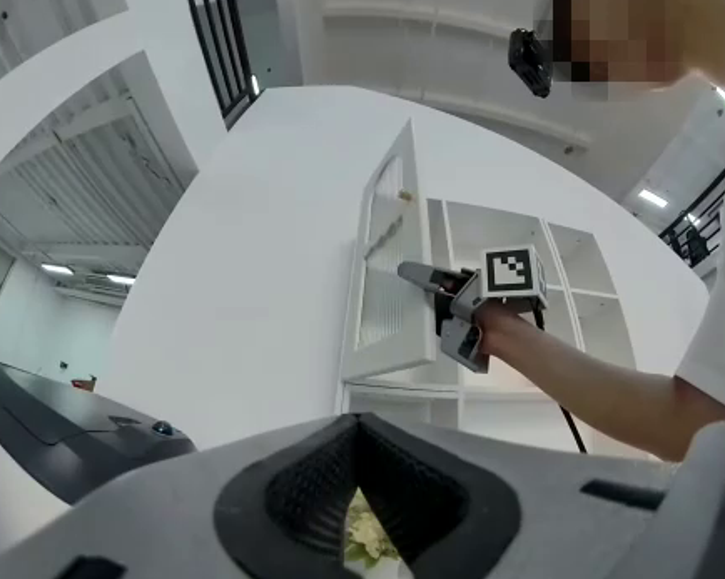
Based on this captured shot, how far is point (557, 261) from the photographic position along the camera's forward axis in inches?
29.98

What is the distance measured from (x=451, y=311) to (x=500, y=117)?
5846mm

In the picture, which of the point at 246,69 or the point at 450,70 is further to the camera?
the point at 450,70

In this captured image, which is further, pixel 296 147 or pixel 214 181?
pixel 296 147

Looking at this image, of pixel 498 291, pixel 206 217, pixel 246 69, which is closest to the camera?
pixel 498 291

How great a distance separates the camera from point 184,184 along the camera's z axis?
55.54 inches

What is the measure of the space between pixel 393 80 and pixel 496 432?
530.9 cm

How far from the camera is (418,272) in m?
0.35

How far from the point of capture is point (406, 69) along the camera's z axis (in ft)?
11.91

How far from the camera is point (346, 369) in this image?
55.8 cm

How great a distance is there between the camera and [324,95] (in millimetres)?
1837

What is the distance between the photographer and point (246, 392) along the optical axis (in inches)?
29.17

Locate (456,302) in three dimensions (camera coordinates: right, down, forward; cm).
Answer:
(11.5, 1.6, 29.7)

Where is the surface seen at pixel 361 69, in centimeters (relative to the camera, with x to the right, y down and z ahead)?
(2.3, -398.9, 370.9)

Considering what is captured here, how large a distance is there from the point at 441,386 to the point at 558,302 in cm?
52.3

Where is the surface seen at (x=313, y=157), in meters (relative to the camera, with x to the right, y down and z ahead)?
(-0.281, -0.769, 1.351)

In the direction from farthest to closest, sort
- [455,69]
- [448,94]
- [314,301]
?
[448,94]
[455,69]
[314,301]

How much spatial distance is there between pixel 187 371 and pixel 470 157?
1.85 metres

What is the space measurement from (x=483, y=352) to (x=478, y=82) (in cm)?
549.4

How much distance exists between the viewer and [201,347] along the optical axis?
2.632 ft

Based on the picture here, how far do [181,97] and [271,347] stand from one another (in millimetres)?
1435

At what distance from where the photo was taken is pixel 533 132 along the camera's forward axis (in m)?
4.32

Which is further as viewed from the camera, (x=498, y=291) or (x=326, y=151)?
(x=326, y=151)
